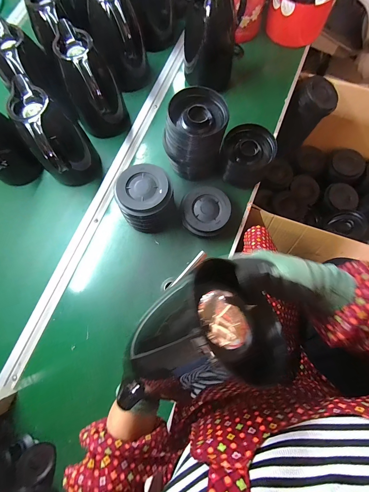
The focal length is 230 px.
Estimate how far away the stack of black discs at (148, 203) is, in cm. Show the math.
Edges: (145, 163), (145, 233)
True size ≈ 15.9 cm
Apparent size = 233 - 163 = 70 px
Depth = focal length * true size / apparent size = 230 * 15.9 / 70 = 52.2 cm
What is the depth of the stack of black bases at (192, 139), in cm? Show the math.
Edges: (207, 87), (182, 178)
True size ≈ 21.7 cm
Apparent size = sqrt((207 - 182)^2 + (178 - 87)^2) = 94 px
Depth = focal length * true size / apparent size = 230 * 21.7 / 94 = 53.1 cm
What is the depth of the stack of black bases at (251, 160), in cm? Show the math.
Edges: (248, 123), (248, 189)
True size ≈ 15.9 cm
Apparent size = 189 - 123 = 66 px
Depth = focal length * true size / apparent size = 230 * 15.9 / 66 = 55.4 cm
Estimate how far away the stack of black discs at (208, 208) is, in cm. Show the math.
Edges: (206, 186), (206, 237)
True size ≈ 12.2 cm
Apparent size = 237 - 186 = 51 px
Depth = focal length * true size / apparent size = 230 * 12.2 / 51 = 55.0 cm
